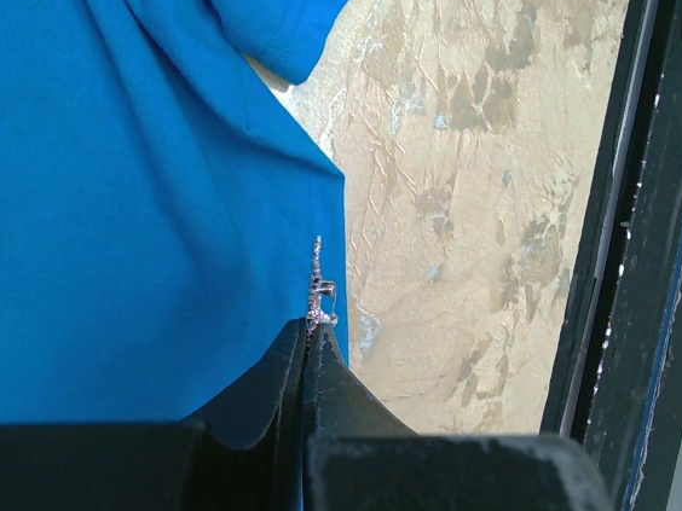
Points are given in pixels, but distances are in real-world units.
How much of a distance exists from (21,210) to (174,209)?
0.050 metres

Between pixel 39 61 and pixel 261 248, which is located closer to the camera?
pixel 39 61

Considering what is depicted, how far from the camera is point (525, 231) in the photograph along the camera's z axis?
0.272 meters

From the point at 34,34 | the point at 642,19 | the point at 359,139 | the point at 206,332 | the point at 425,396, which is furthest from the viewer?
the point at 642,19

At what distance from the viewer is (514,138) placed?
0.855 feet

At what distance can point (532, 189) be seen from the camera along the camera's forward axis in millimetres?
271

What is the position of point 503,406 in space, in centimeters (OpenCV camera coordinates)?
(9.7, 9.0, 28.0)

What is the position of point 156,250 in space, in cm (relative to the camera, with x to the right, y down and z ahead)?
(-7.0, -0.2, 17.7)

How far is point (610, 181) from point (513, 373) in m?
0.141

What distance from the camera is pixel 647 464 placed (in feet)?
1.126

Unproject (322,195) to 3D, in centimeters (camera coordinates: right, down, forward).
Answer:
(-0.8, -2.6, 20.6)

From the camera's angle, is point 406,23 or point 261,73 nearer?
point 261,73

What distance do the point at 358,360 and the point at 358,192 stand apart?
8.1 cm

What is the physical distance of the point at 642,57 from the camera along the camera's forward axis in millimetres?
307

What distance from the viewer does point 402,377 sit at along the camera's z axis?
9.55 inches

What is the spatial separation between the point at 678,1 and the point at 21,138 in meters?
0.385

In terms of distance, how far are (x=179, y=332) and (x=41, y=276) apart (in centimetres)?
5.2

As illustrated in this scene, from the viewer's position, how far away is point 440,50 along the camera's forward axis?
0.231 m

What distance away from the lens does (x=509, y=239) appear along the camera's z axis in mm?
267

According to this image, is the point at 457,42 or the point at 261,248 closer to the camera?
the point at 261,248

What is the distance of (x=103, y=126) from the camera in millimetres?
164

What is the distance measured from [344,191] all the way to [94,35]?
0.361 ft

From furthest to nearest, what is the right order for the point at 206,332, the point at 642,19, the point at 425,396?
1. the point at 642,19
2. the point at 425,396
3. the point at 206,332
